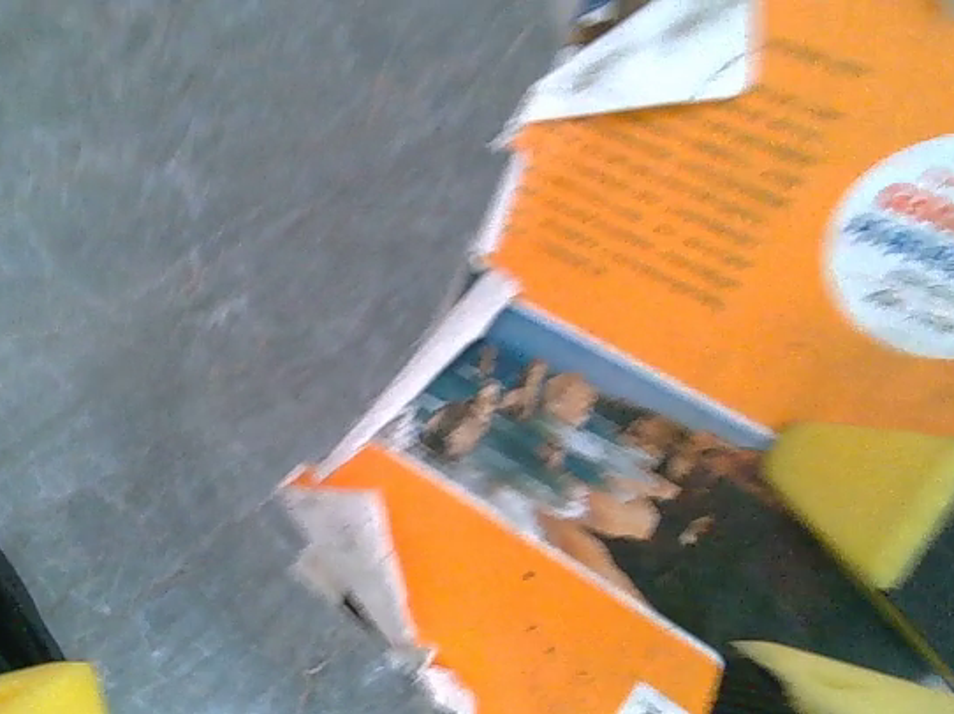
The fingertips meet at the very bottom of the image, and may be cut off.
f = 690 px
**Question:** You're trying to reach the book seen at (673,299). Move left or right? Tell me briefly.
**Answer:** Hmm, right.

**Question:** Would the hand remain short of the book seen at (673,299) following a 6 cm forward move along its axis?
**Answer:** Yes.

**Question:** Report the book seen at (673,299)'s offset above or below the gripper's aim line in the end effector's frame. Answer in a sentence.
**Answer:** Go 2.5 cm up.

